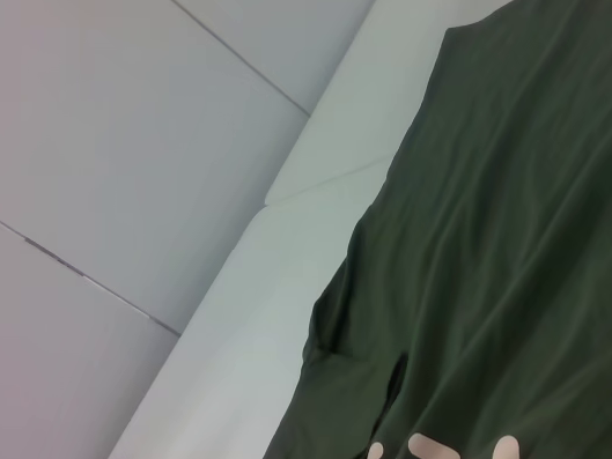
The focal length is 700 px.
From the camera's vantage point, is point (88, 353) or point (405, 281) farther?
point (88, 353)

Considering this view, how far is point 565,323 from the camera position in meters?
0.368

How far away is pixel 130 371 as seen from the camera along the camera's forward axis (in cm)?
97.9

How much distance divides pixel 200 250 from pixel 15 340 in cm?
27.2

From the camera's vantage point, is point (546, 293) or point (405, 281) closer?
point (546, 293)

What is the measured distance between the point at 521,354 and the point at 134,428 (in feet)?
2.010

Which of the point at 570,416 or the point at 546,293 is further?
the point at 546,293

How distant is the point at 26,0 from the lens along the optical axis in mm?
947

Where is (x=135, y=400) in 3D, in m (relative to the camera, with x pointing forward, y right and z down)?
(0.977, -0.234, 0.236)

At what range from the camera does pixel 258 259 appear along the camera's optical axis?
2.882 ft

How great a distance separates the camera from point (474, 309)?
1.445 feet

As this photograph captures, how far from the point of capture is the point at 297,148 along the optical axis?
1.051 m

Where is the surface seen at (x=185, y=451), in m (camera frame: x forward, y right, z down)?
(0.689, -0.117, 0.217)

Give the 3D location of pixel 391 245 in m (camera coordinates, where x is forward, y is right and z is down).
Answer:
(0.591, 0.073, 0.014)

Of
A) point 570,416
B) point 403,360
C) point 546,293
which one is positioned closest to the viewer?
point 570,416

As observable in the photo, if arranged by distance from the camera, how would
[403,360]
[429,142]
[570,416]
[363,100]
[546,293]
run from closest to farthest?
[570,416], [546,293], [403,360], [429,142], [363,100]

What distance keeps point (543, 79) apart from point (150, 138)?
2.018ft

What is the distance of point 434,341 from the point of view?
1.480ft

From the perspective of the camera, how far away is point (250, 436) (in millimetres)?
596

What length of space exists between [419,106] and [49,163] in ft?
1.658

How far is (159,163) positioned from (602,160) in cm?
71.4

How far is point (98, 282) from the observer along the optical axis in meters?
0.970

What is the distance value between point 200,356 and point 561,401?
57.1 centimetres
